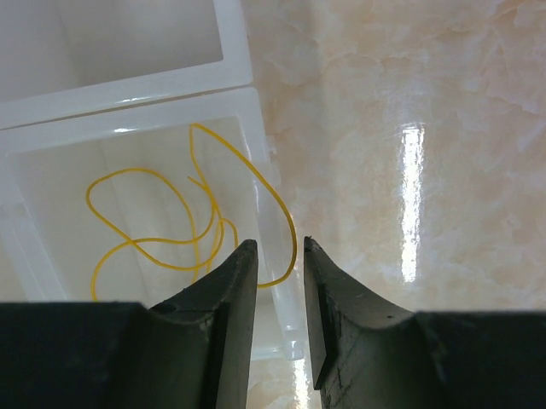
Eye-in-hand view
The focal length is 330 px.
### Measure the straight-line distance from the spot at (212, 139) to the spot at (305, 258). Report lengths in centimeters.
~12.3 centimeters

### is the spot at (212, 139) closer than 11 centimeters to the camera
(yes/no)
No

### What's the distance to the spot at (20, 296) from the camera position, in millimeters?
About 251 millimeters.

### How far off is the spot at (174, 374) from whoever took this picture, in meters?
About 0.048 meters.

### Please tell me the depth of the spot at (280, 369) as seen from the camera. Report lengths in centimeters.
It's 27.9 centimeters away.

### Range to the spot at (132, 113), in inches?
The depth is 5.5 inches.

